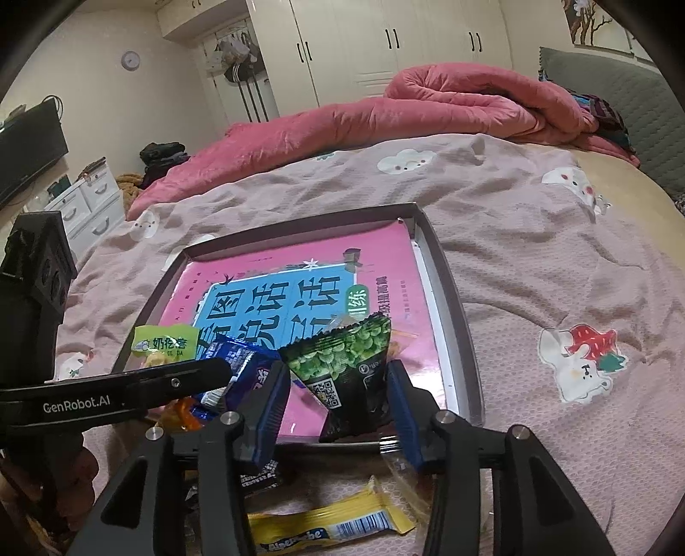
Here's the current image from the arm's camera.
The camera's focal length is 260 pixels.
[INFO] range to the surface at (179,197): 0.562 meters
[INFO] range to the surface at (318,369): 0.112 meters
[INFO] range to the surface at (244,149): 0.597 meters
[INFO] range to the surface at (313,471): 0.134 meters
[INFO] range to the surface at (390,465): 0.103 meters
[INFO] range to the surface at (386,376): 0.116 meters
